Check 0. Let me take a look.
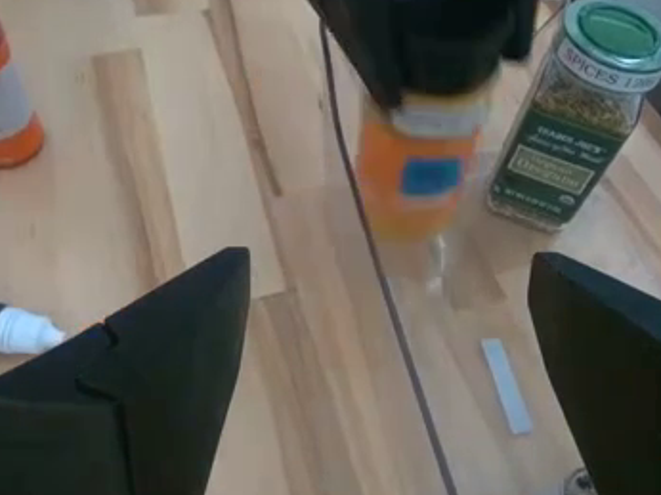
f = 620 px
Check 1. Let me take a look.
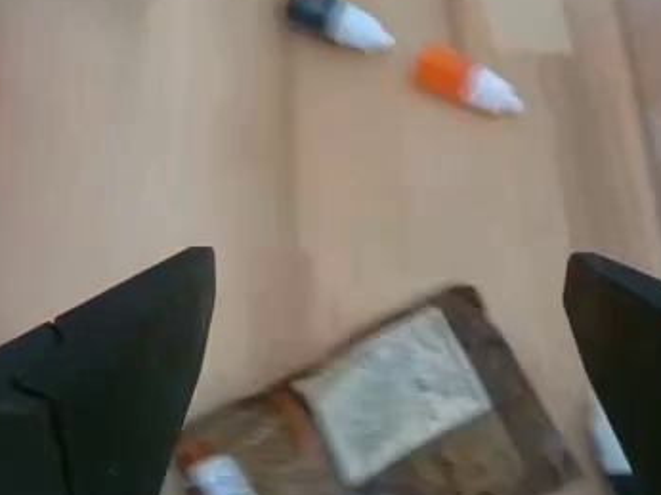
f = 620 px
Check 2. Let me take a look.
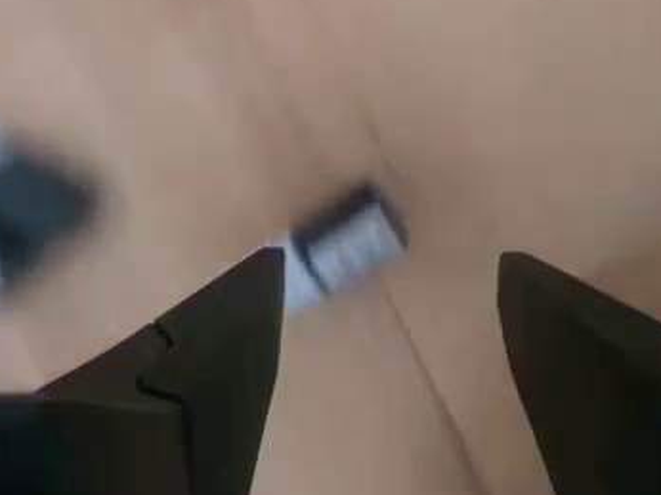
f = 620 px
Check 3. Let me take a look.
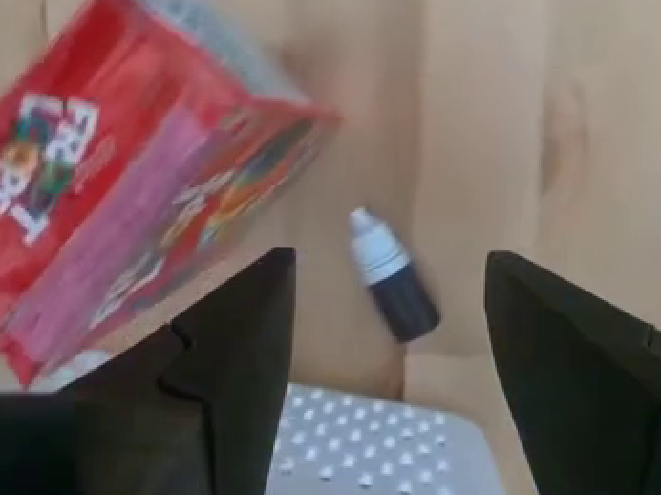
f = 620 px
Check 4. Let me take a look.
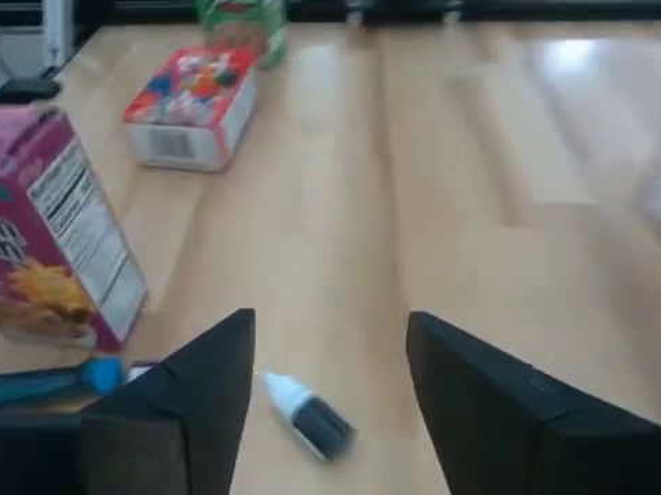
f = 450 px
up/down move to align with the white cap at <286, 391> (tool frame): Down by 7.8 cm
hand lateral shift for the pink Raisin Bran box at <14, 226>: Left by 12.1 cm
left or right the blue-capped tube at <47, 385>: Left
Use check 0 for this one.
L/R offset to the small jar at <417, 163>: Right by 1.4 cm
